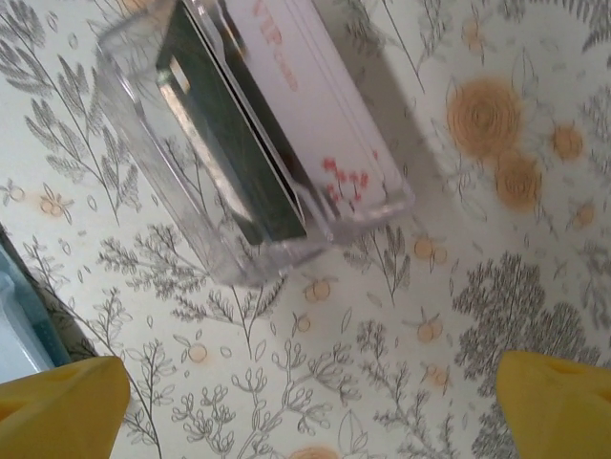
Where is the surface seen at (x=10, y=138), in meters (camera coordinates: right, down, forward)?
(-0.129, -0.039, 0.160)

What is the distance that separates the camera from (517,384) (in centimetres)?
8.5

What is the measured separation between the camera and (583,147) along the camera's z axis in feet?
0.708

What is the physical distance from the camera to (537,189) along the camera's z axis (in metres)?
0.213

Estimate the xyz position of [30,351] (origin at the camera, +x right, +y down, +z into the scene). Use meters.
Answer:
(-0.115, 0.050, 0.152)

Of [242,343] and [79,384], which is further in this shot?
[242,343]

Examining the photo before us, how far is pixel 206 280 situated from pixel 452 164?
142mm

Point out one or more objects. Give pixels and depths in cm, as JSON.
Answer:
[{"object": "dark card", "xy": [229, 153], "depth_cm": 14.5}, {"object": "tray", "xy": [172, 182], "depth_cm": 17.4}, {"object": "credit cards", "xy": [315, 124], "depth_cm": 13.3}]

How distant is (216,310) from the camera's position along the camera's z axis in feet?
0.605

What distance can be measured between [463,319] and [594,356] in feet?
0.323

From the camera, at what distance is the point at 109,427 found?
0.283 ft

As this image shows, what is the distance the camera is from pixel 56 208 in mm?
166

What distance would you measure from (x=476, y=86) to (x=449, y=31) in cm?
3.2

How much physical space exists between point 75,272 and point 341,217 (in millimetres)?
125

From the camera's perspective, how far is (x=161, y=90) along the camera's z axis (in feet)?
0.552

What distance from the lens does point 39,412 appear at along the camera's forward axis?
6.5cm

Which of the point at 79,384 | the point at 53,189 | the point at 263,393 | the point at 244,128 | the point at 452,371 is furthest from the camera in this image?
the point at 452,371

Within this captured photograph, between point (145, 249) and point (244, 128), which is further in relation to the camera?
point (145, 249)
